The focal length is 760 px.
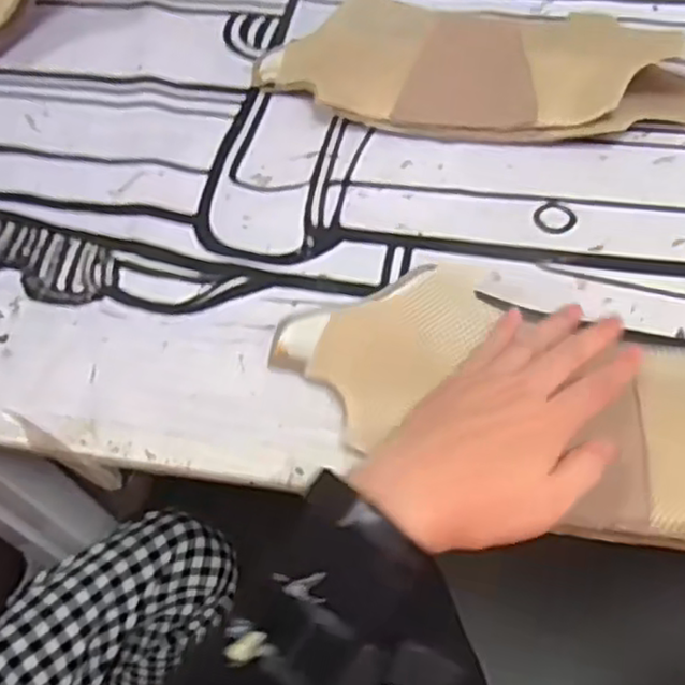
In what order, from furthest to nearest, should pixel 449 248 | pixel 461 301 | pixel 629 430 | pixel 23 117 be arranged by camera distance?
pixel 23 117
pixel 449 248
pixel 461 301
pixel 629 430

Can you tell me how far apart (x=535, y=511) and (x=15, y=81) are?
610mm

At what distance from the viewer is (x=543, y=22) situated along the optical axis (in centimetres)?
60.1

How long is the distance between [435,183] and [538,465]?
0.264 meters

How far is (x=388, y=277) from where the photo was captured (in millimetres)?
528

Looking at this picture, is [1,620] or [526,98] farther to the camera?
[1,620]

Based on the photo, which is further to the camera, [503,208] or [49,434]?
[503,208]

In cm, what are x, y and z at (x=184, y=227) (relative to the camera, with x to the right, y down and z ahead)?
(-11.7, -8.7, 58.1)

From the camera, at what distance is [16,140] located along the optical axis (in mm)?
666

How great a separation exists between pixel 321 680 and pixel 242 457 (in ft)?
0.509

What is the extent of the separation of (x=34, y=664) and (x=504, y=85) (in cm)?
63.2

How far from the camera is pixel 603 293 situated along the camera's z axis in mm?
495

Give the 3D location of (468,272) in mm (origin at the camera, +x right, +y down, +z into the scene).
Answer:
(86, -48, 505)

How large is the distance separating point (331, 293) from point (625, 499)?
0.235 m

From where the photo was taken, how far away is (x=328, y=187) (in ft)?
1.910

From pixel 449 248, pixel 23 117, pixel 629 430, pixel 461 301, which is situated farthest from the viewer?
pixel 23 117

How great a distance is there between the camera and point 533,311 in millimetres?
470

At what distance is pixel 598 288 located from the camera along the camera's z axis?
498 millimetres

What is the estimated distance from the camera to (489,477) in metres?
0.382

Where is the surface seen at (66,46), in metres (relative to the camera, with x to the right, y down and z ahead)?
(-0.254, -0.276, 0.723)

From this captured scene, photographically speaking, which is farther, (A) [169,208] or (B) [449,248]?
(A) [169,208]

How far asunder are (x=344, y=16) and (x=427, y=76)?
3.94 inches

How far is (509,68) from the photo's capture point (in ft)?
1.926
